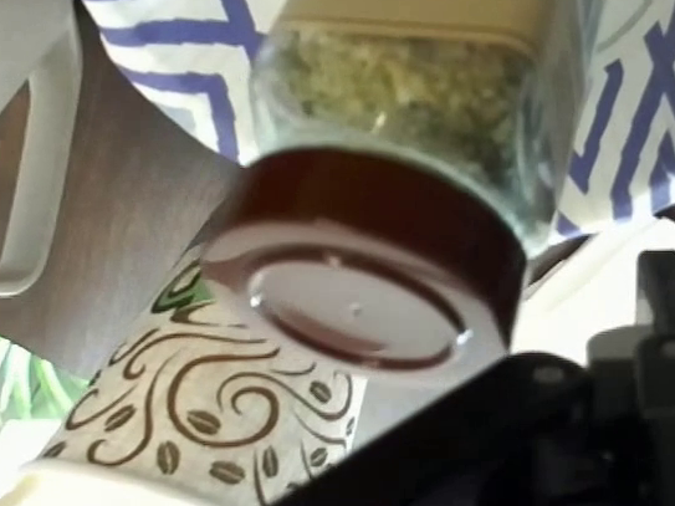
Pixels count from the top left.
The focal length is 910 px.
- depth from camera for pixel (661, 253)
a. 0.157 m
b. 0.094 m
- a
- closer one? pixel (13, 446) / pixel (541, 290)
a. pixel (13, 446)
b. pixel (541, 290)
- b
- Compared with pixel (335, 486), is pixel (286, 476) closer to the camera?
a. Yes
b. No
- b
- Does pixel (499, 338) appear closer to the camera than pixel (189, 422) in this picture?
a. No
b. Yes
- b
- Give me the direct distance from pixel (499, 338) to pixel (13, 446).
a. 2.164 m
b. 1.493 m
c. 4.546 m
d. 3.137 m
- b
